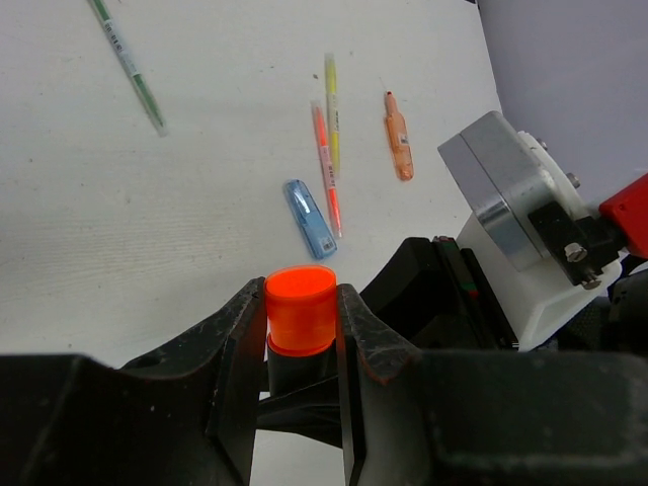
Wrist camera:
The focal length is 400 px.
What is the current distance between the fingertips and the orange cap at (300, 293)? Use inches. That's about 0.6 in.
